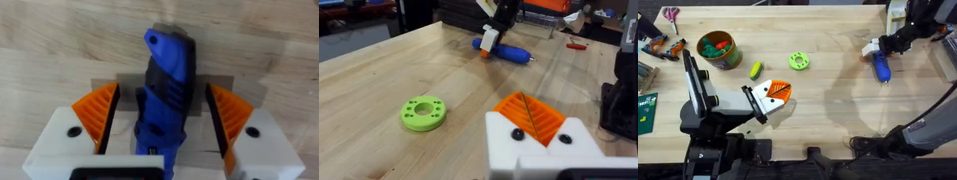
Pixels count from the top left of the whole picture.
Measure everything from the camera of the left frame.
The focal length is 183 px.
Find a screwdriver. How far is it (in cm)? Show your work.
Location: (164, 95)
Edge pixels: (137, 97), (189, 105)
Span in the image = √((189 − 137)² + (105 − 97)²) = 53 px
Actual span ≈ 5.2 cm
Depth = focal length × actual span / span in the image = 183 × 5.2 / 53 = 18.0 cm
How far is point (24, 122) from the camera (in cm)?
22.4
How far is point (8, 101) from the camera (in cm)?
21.3
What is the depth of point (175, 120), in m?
0.174
